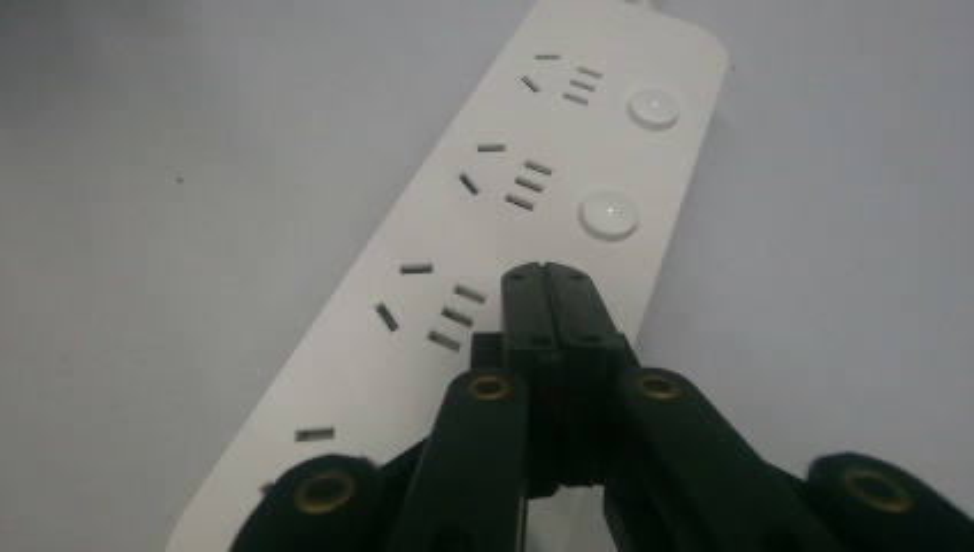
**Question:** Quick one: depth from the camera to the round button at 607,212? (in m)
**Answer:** ~0.128 metres

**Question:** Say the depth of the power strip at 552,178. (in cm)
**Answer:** ~13.5 centimetres

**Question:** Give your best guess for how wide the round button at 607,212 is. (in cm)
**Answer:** ~1.5 centimetres

